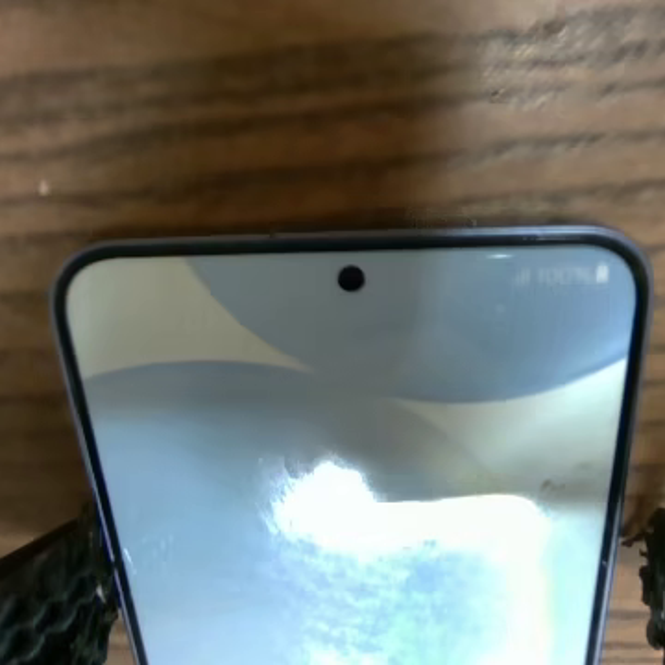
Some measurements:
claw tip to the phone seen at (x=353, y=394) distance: 3 cm
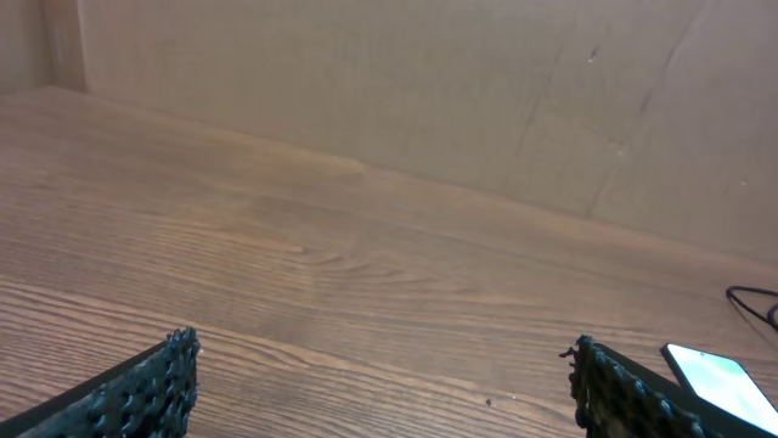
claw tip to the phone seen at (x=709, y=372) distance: 41 cm
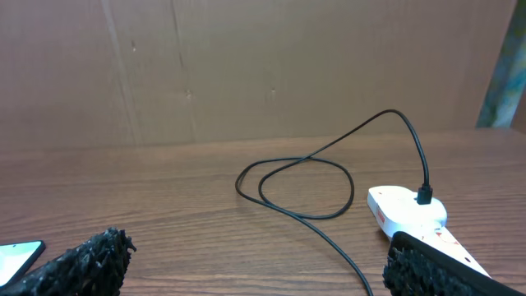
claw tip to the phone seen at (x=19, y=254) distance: 41 cm
